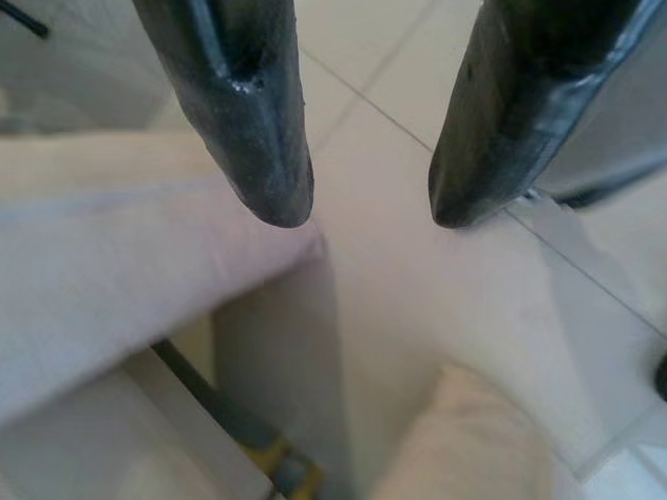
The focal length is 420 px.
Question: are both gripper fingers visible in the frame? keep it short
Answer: Yes, both at the top.

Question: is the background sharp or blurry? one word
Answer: Blurry

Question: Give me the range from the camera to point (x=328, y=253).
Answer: 73.3 centimeters

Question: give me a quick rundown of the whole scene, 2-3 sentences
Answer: Two dark gripper fingers point down from the top of the frame over a pale tiled floor. On the left there's a light, fabric-like surface, with something dark and yellow below it near the bottom. A beige, soft-looking shape sits at the bottom, right of centre, and a grey object is partly visible at the right edge.

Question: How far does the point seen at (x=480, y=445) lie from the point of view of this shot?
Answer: 43.0 centimeters

